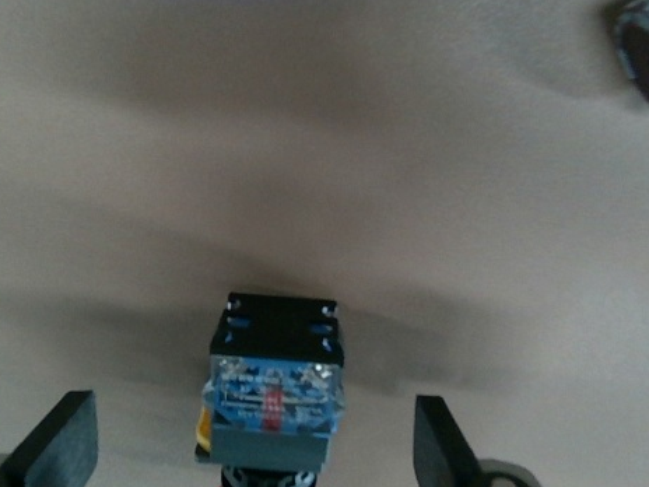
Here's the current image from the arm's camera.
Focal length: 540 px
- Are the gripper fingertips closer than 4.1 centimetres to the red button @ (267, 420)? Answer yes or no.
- Yes
